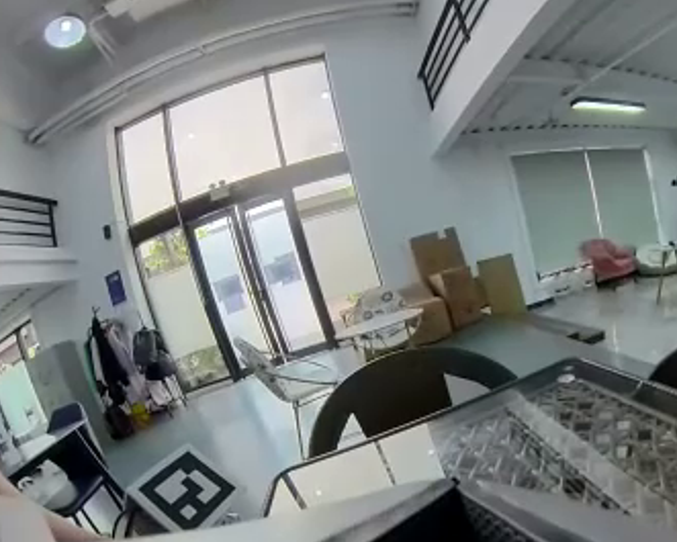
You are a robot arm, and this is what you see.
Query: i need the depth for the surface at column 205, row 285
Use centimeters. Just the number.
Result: 434.9
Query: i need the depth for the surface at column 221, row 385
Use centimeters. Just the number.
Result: 432.0
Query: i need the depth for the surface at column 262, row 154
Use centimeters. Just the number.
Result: 426.8
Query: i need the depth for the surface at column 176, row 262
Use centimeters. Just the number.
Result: 437.5
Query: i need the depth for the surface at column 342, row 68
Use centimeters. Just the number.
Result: 394.4
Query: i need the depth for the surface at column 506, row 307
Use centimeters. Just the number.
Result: 355.1
